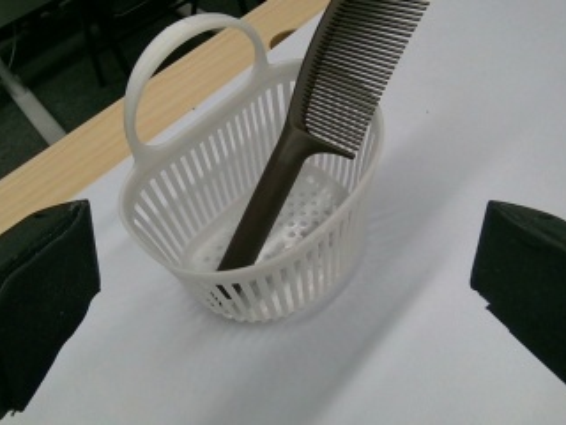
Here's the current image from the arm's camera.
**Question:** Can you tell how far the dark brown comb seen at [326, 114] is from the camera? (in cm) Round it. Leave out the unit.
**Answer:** 20

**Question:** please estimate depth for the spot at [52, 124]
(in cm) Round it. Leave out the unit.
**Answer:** 124

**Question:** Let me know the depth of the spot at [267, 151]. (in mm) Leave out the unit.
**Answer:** 256

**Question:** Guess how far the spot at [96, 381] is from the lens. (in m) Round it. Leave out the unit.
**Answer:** 0.22

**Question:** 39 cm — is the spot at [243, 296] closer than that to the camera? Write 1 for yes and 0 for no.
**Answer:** 1

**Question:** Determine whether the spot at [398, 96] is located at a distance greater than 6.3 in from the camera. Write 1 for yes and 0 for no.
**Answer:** 1

